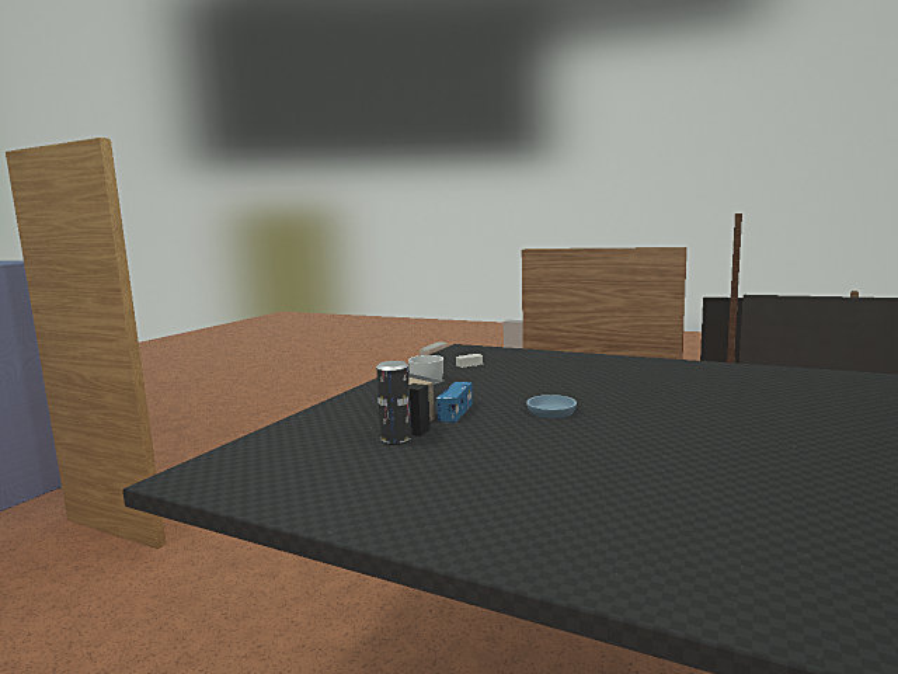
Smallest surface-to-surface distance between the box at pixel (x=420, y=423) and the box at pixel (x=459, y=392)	0.05 m
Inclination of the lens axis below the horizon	11 deg
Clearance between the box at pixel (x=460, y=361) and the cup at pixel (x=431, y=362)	0.12 m
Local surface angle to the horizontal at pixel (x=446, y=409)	90 deg
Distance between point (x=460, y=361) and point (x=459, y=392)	0.38 m
